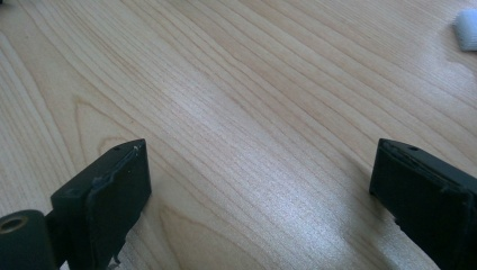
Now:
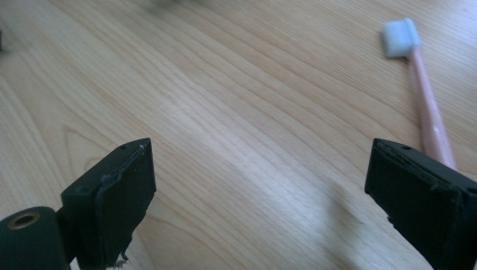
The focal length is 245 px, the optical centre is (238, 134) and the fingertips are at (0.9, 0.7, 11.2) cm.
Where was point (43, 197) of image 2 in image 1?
[43, 180]
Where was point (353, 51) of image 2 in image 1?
[422, 40]
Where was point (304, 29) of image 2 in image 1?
[361, 12]
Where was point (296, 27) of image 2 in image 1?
[352, 9]
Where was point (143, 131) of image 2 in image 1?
[172, 109]
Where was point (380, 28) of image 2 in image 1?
[452, 19]
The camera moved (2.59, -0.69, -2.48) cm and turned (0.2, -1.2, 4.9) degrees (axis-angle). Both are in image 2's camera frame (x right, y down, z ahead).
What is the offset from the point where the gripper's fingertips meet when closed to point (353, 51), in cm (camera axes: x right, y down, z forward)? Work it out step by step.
In image 1: (422, 40)
Lens distortion: small
Without the rotation = (422, 40) rotated by (-0.2, 1.2, -4.9) degrees = (421, 24)
Parallax in x = 421 - 353 = 68 px
Pixels from centre = 421 - 238 = 183 px
Depth = (focal length · move right - pixels from centre · move ahead) / parallax = (245 · 2.59 - 183 · (-2.48)) / 68 = (634.55 - (-453.84)) / 68 = 1088.39 / 68 = 16.0 cm
Right of the camera = (x - centre x) · depth / focal length = (353 - 238) · 16.0 / 245 = 7.5 cm
Down from the camera = (y - centre y) · depth / focal length = (51 - 134) · 16.0 / 245 = -5.4 cm
Offset = (right, down, depth) - fingertips = (7.5, -5.4, 16.0) - (0.9, 0.7, 11.2) = (6.6, -6.1, 4.8) cm
Between the fingers? no
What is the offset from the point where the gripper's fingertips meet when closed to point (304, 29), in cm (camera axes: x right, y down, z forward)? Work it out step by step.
In image 1: (361, 12)
Lens distortion: small
Without the rotation = (361, 12) rotated by (-0.2, 1.2, -4.9) degrees = (356, 1)
Parallax in x = 356 - 304 = 52 px
Pixels from centre = 356 - 238 = 118 px
Depth = (focal length · move right - pixels from centre · move ahead) / parallax = (245 · 2.59 - 118 · (-2.48)) / 52 = (634.55 - (-292.64)) / 52 = 927.19 / 52 = 17.8 cm
Right of the camera = (x - centre x) · depth / focal length = (304 - 238) · 17.8 / 245 = 4.8 cm
Down from the camera = (y - centre y) · depth / focal length = (29 - 134) · 17.8 / 245 = -7.6 cm
Offset = (right, down, depth) - fingertips = (4.8, -7.6, 17.8) - (0.9, 0.7, 11.2) = (3.9, -8.3, 6.6) cm
Between the fingers? no
